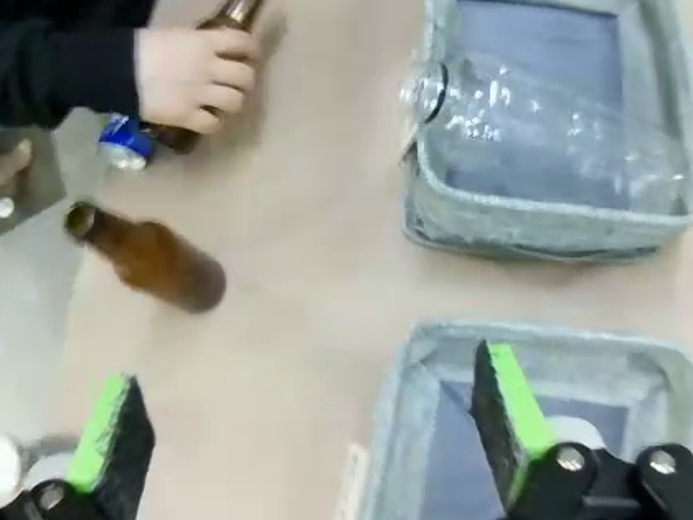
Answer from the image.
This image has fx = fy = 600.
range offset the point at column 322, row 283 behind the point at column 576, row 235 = 98 mm
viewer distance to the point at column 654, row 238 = 398 mm
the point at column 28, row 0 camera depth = 573 mm
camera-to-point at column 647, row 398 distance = 419 mm
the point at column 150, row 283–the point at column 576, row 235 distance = 304 mm
